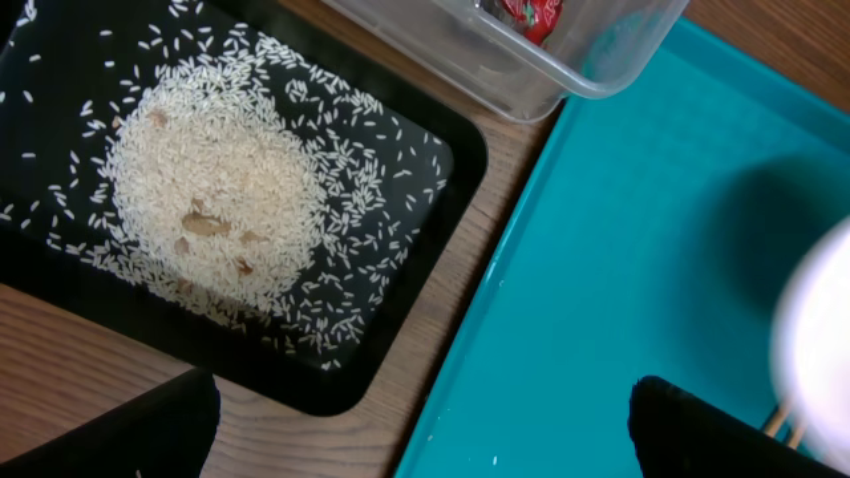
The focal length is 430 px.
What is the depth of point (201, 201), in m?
0.250
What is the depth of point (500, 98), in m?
0.266
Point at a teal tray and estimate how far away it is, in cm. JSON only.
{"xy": [685, 194], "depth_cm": 29.5}
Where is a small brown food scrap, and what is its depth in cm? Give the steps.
Pixel: (202, 225)
Opposite edges: (182, 220), (227, 231)
Span in the image = √((227 - 182)² + (231 - 220)²) = 46 px
Actual span ≈ 2.6 cm
Depth = focal length · actual span / span in the image = 430 · 2.6 / 46 = 24.3 cm
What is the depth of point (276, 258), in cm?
26.1
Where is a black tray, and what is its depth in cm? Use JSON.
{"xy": [40, 271], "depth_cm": 23.5}
